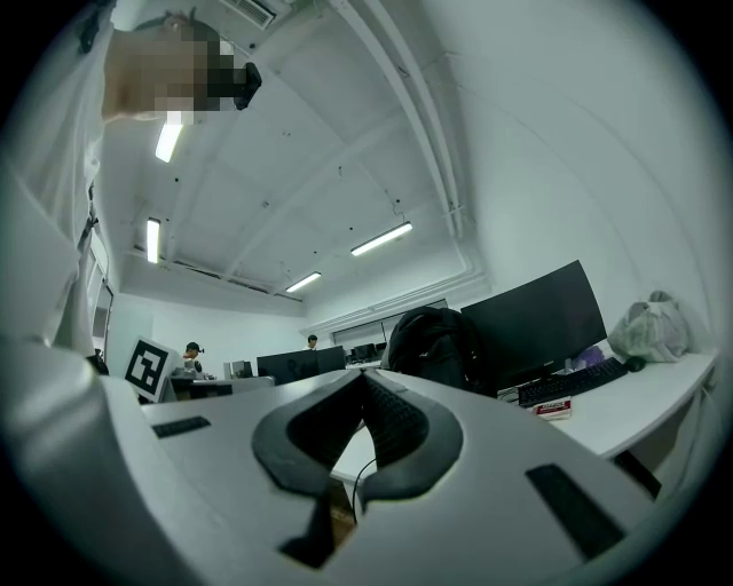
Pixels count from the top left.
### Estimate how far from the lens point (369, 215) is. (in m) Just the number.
3.08

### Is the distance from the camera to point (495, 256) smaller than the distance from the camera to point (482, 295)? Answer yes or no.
Yes

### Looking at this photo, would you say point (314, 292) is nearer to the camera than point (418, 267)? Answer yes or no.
No

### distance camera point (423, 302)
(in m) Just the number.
3.80

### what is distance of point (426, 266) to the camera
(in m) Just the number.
3.59

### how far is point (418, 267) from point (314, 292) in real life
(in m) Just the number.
3.36

